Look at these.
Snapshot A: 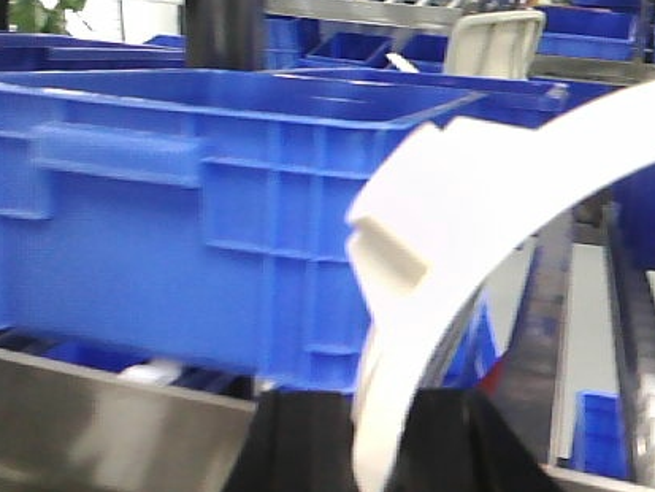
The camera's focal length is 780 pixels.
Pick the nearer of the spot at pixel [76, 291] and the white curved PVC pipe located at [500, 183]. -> white curved PVC pipe located at [500, 183]
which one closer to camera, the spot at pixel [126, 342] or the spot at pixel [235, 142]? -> spot at pixel [235, 142]
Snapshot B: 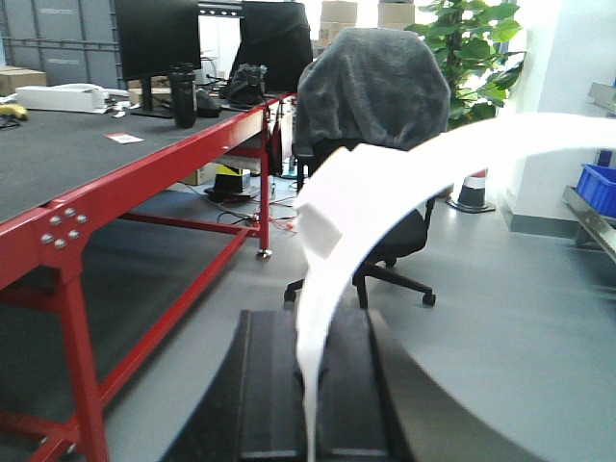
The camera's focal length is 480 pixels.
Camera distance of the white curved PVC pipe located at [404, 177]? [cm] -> 9
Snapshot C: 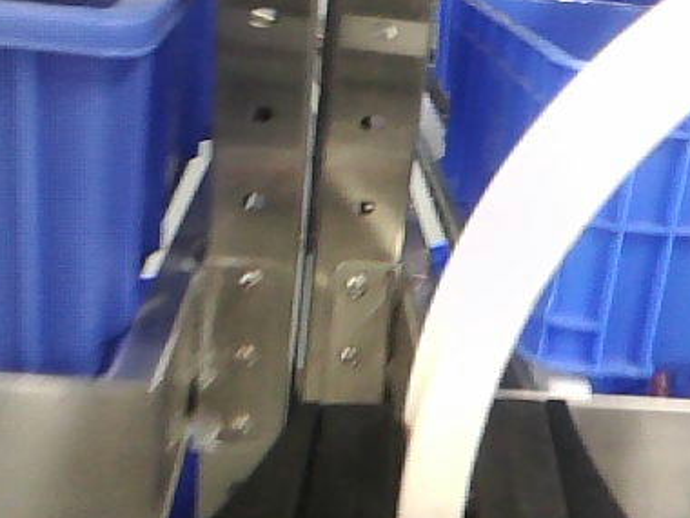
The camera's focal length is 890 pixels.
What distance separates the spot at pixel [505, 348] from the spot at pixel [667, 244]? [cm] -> 36
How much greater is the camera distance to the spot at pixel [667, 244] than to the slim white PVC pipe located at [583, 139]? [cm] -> 34
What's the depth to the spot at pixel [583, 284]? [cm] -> 44
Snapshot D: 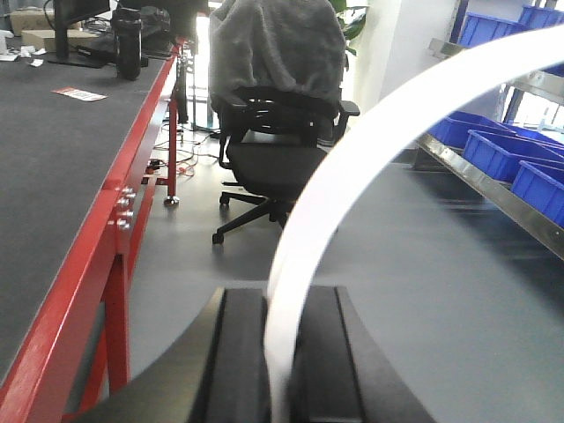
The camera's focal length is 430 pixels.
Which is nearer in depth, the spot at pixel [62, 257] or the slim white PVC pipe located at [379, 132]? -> slim white PVC pipe located at [379, 132]
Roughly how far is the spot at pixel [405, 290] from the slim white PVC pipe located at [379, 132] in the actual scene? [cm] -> 229
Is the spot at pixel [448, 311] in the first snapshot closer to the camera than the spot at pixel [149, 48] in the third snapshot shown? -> Yes.
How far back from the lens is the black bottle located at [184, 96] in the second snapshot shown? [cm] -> 160
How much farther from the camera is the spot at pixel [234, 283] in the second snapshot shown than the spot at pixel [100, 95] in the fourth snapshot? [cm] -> 116
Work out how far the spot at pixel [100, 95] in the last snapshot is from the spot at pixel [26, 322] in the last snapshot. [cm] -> 80
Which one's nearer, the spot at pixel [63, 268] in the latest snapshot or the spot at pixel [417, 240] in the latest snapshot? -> spot at pixel [63, 268] in the latest snapshot
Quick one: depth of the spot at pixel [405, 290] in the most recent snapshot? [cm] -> 222
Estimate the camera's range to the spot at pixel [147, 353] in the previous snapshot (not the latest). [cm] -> 40
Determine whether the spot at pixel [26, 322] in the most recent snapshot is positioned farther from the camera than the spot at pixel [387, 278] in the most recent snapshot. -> No.
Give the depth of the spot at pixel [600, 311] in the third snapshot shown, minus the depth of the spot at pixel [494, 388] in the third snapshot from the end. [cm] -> -126
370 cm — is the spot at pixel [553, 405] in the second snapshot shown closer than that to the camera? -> Yes.
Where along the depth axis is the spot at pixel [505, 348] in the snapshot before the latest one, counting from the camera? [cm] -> 10
